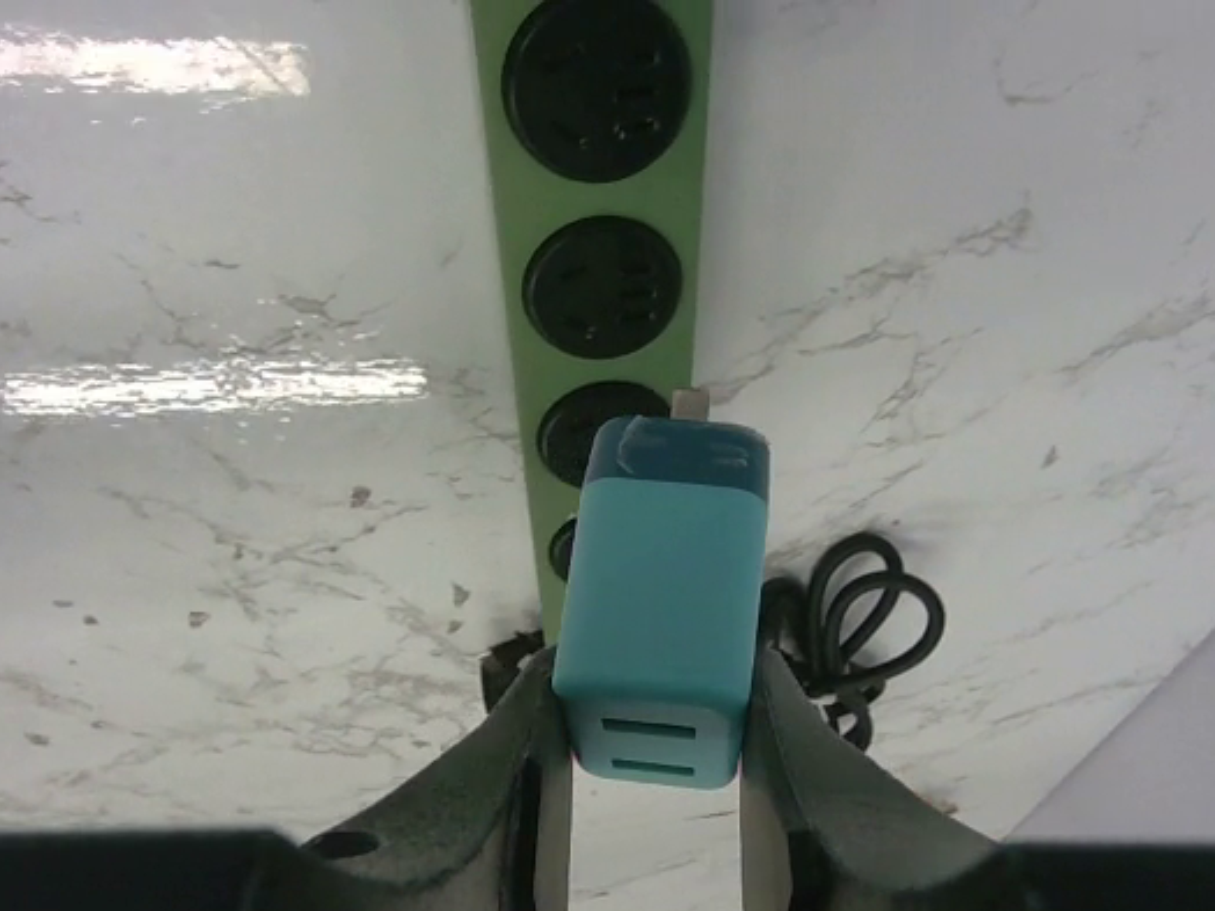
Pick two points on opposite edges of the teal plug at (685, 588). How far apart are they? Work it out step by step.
Actual size ≈ 2.5 cm
Edge pixels: (571, 574), (759, 598)
Size in the image = √((759 - 571)² + (598 - 574)²) = 190 px
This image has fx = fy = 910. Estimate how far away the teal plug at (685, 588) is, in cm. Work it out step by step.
Distance = focal length · actual size / size in the image = 910 · 2.5 / 190 = 12.0 cm
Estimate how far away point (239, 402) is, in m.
0.253
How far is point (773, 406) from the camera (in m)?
0.295
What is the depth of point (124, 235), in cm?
21.0
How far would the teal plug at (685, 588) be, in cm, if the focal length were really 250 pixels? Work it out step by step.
Distance = focal length · actual size / size in the image = 250 · 2.5 / 190 = 3.3 cm
